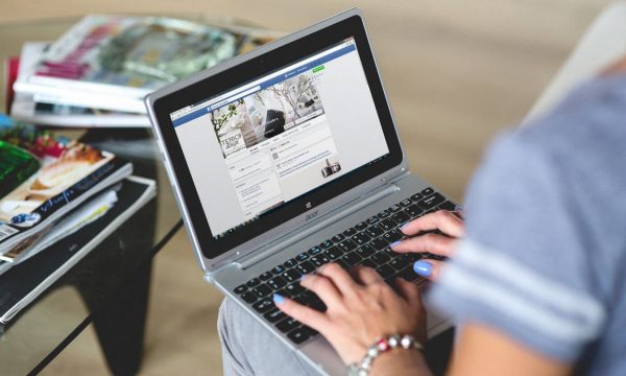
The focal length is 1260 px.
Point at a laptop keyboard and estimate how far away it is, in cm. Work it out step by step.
Pixel: (344, 255)
Endpoints: (255, 309), (449, 201)
Size in the image = √((449 − 255)² + (309 − 201)²) = 222 px
Real size ≈ 24.5 cm
Distance from the camera = focal length × real size / size in the image = 1260 × 24.5 / 222 = 139.1 cm
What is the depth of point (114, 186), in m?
1.52
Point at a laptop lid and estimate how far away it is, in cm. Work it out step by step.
Pixel: (275, 137)
Endpoints: (179, 206), (376, 68)
Size in the image = √((376 − 179)² + (206 − 68)²) = 241 px
Real size ≈ 26.6 cm
Distance from the camera = focal length × real size / size in the image = 1260 × 26.6 / 241 = 139.1 cm
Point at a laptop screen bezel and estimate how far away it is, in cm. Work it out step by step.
Pixel: (253, 74)
Endpoints: (184, 200), (371, 57)
Size in the image = √((371 − 184)² + (200 − 57)²) = 235 px
Real size ≈ 26.0 cm
Distance from the camera = focal length × real size / size in the image = 1260 × 26.0 / 235 = 139.4 cm
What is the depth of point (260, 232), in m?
1.40
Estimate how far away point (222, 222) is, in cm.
138.0
